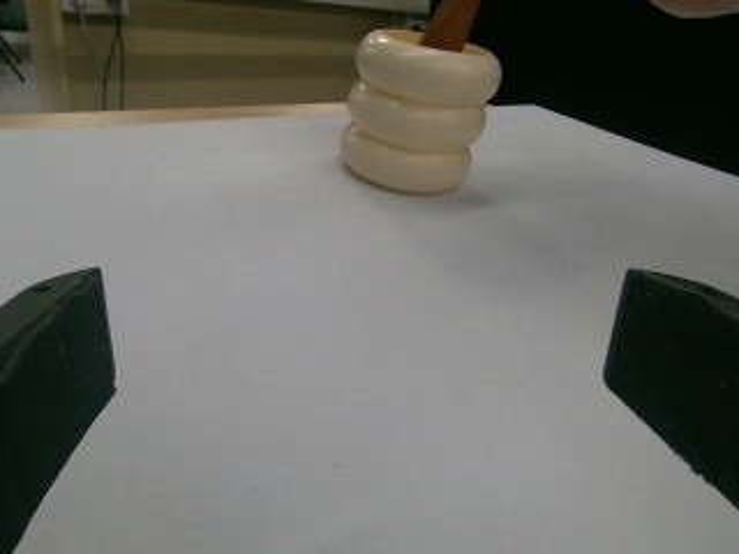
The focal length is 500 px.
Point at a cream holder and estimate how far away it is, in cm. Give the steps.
Location: (426, 88)
Edges: (400, 190), (432, 49)
Size in the image = sqrt((432 - 400)**2 + (190 - 49)**2) = 145 px
True size ~ 9.5 cm
Distance from the camera = focal length * true size / size in the image = 500 * 9.5 / 145 = 32.8 cm
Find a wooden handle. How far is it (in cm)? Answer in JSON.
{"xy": [449, 40], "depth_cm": 34.1}
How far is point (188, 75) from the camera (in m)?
1.547
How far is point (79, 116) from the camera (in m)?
0.463
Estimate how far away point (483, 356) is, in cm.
23.0
